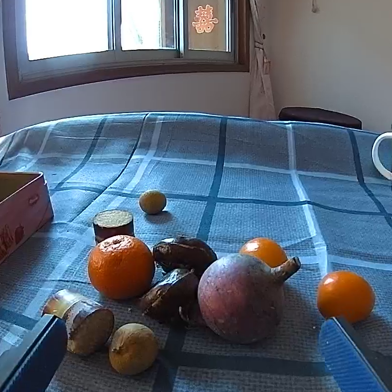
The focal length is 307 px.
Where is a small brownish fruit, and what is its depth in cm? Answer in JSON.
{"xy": [134, 346], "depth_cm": 14.7}
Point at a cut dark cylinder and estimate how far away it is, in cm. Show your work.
Location: (114, 226)
Edges: (94, 229), (133, 220)
Span in pixels = √((133 − 94)² + (229 − 220)²) = 40 px
Physical span ≈ 3.3 cm
Distance = focal length × physical span / span in pixels = 307 × 3.3 / 40 = 25.3 cm
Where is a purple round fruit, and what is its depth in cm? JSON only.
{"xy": [241, 297], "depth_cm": 15.1}
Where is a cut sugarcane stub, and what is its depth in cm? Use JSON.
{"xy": [90, 327], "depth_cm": 15.3}
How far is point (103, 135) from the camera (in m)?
0.48
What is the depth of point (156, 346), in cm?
15.5
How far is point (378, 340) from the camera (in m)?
0.16
